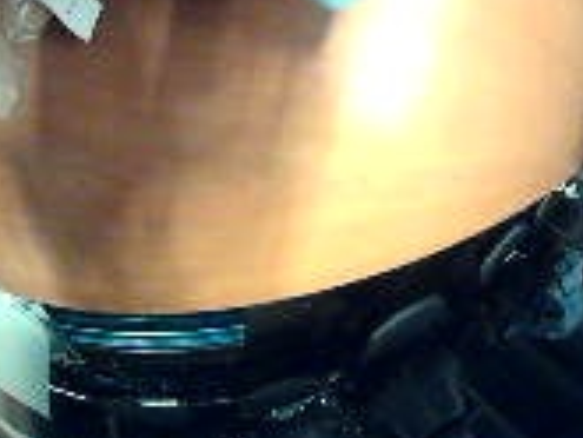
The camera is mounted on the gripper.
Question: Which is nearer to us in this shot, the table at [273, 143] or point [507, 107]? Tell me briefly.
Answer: Depth-wise, of the table at [273, 143] and point [507, 107], the nearer is the table at [273, 143].

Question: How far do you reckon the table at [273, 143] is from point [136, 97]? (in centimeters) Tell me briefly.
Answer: The Euclidean distance from the table at [273, 143] to point [136, 97] measures 8.5 centimeters.

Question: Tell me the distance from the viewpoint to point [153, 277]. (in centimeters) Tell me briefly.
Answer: Point [153, 277] is at a depth of 20.7 centimeters.

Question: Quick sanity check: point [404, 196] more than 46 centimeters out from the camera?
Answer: No.

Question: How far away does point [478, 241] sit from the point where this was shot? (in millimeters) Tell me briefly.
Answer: The z-distance from the camera to point [478, 241] is 1760 millimeters.

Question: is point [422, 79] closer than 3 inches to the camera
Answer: No.

